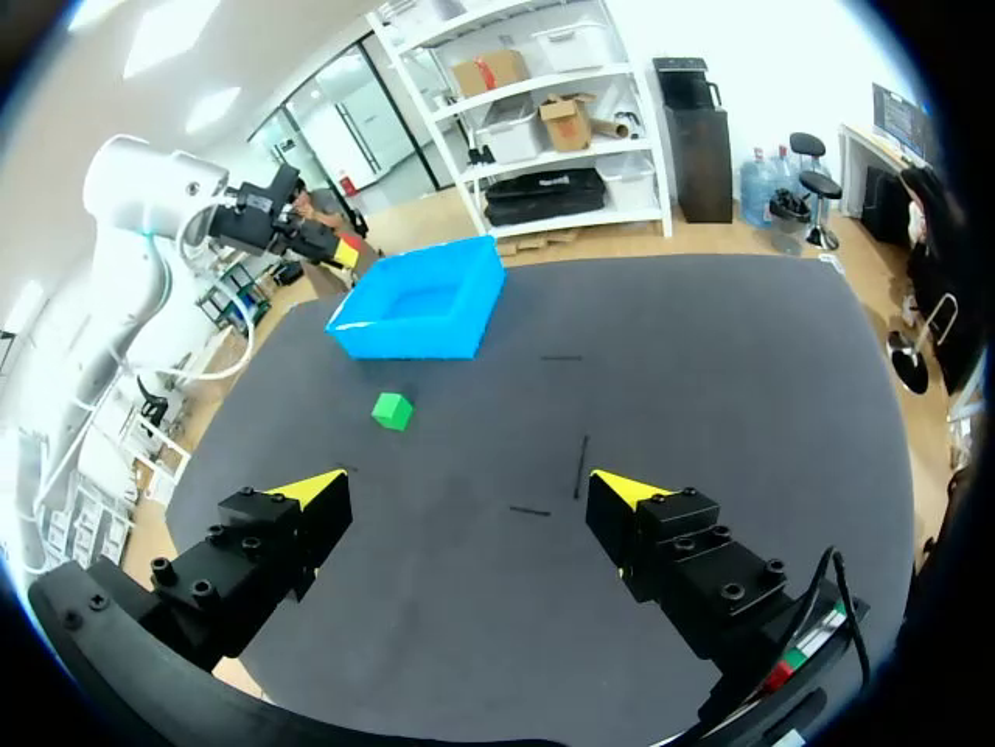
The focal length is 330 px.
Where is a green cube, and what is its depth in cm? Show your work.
Position in the image: (394, 408)
Endpoints: (376, 403), (410, 418)
Span in the image = sqrt((410 - 376)**2 + (418 - 403)**2) = 37 px
Physical span ~ 4.3 cm
Depth = focal length * physical span / span in the image = 330 * 4.3 / 37 = 38.4 cm
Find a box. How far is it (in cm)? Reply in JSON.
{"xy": [425, 301], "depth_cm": 51.6}
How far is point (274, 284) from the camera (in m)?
3.796
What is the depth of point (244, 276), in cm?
350.3
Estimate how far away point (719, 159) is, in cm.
112.6
